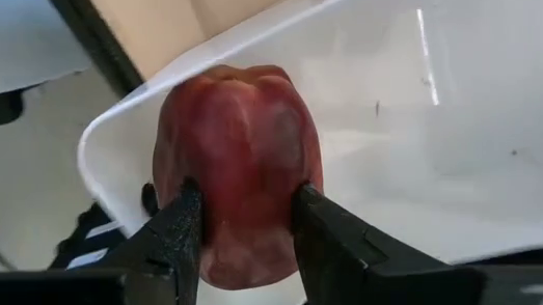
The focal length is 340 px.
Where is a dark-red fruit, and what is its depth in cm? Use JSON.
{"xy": [240, 146], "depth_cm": 10.3}
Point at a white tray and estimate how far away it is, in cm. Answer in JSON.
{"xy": [432, 115], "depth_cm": 17.7}
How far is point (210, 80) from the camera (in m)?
0.11
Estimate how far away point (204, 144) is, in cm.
10.5
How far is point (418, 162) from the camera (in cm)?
19.1
